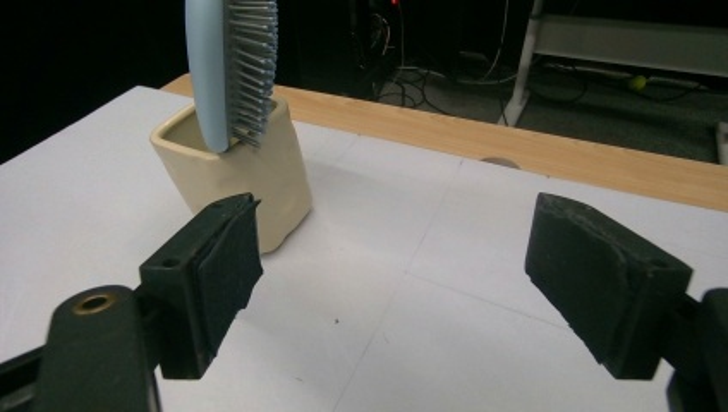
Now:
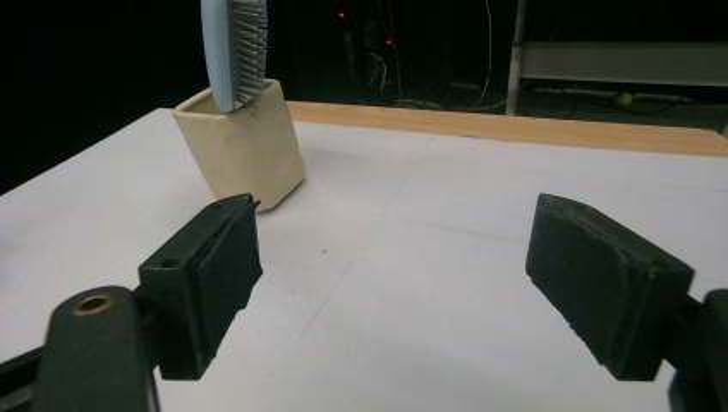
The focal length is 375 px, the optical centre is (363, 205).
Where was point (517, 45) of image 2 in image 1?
[535, 18]
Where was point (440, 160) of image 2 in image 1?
[471, 197]
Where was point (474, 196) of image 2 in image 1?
[515, 255]
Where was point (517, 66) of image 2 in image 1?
[532, 41]
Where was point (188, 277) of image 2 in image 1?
on the gripper
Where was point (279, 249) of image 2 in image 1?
[281, 311]
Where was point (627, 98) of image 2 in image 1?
[641, 82]
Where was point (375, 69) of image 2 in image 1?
[377, 31]
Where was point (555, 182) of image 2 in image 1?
hidden
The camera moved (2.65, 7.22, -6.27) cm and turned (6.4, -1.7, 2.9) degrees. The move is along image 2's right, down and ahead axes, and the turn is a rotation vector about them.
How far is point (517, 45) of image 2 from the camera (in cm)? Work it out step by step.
Match in image 1: (535, 18)
Lens distortion: small
With the camera's turn undone = (535, 18) rotated by (-6.4, 1.7, -2.9) degrees = (531, 57)
Parallax in x = 531 − 517 = 14 px
Pixels from centre = 531 − 363 = 168 px
Depth = (focal length × move right − pixels from centre × move ahead) ÷ parallax = (375 × 2.65 − 168 × (-6.27)) ÷ 14 = (993.75 − (-1053.36)) ÷ 14 = 2047.11 ÷ 14 = 146.2 cm
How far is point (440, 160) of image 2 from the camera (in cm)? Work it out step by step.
Match in image 1: (471, 197)
Lens distortion: small
With the camera's turn undone = (471, 197) rotated by (-6.4, 1.7, -2.9) degrees = (484, 233)
Parallax in y = 233 − 160 = 73 px
Pixels from centre = 233 − 205 = 28 px
Depth = (focal length × move down − pixels from centre × move ahead) ÷ parallax = (375 × 7.22 − 28 × (-6.27)) ÷ 73 = (2707.5 − (-175.56)) ÷ 73 = 2883.06 ÷ 73 = 39.5 cm
